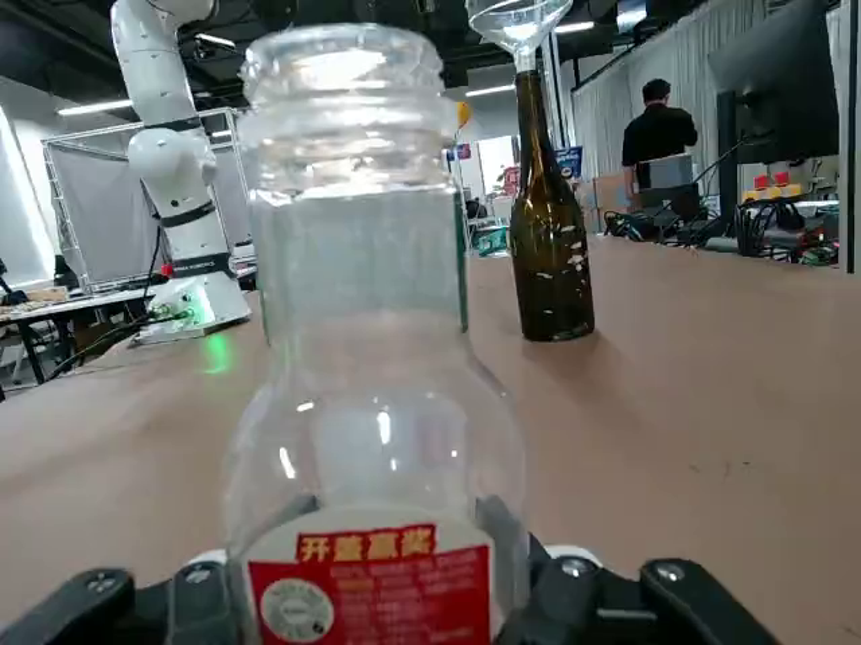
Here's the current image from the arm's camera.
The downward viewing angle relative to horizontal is 13°.
